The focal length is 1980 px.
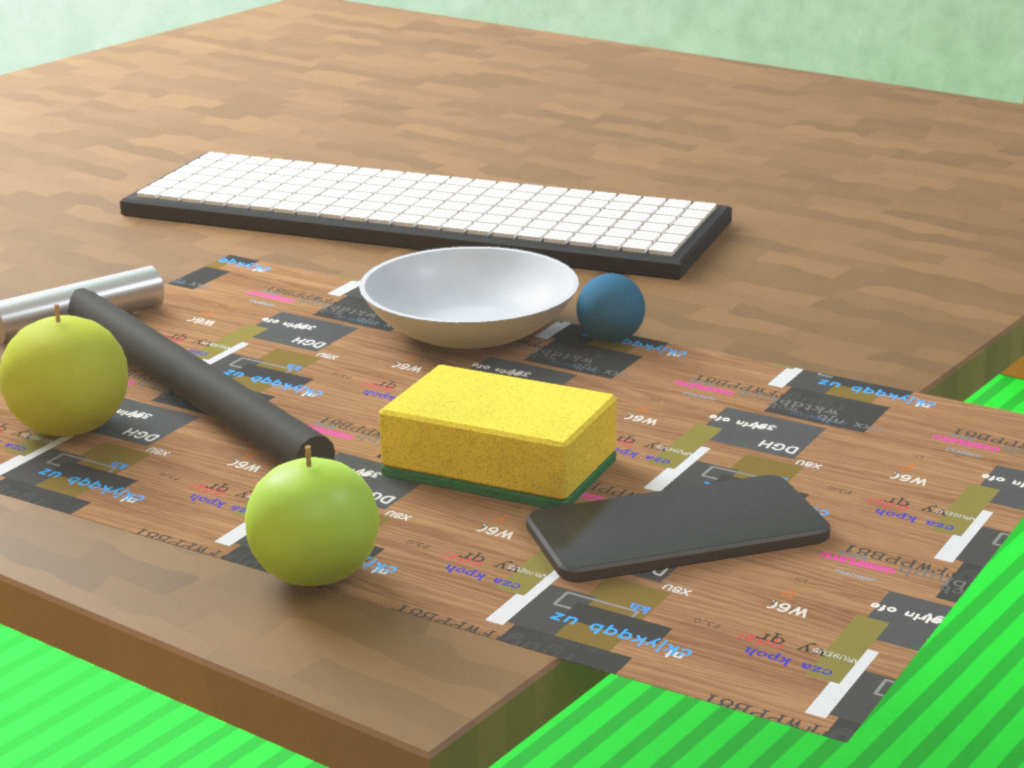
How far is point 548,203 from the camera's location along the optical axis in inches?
56.67

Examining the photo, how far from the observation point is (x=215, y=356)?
3.994ft

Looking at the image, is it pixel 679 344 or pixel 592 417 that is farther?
pixel 679 344

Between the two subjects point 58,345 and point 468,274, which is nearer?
point 58,345

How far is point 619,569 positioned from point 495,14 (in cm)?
298.2

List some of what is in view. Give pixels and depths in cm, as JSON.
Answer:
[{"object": "phone", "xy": [675, 528], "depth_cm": 97.9}, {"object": "hammer", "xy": [168, 359], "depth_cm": 115.3}]

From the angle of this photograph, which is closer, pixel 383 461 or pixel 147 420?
pixel 383 461

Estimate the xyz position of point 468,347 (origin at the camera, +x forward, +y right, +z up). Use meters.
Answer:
(1.210, -0.027, 0.022)

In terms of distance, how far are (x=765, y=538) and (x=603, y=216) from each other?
483mm

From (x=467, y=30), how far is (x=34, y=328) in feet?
3.332

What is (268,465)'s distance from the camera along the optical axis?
107.2 cm

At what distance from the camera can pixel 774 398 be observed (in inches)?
45.14

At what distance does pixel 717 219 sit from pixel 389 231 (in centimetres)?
23.3

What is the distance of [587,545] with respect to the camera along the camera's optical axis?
96.4 centimetres

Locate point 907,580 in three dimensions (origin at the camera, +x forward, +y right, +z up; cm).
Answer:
(94.4, 18.9, -9.4)

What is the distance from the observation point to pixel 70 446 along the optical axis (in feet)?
3.603

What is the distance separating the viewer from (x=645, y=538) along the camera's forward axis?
970 mm

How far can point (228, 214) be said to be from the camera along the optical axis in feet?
4.726
